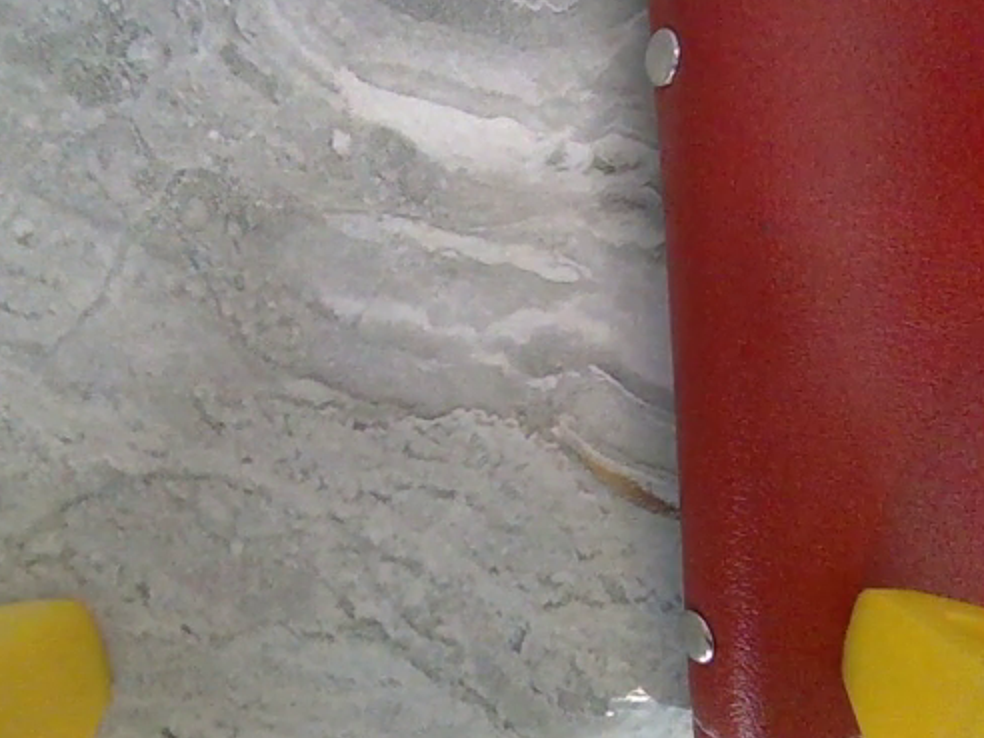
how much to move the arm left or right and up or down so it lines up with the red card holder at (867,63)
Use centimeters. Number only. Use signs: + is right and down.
[+4.4, -6.2]
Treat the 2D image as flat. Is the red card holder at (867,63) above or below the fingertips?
above
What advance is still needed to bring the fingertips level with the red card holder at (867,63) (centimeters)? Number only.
2.2
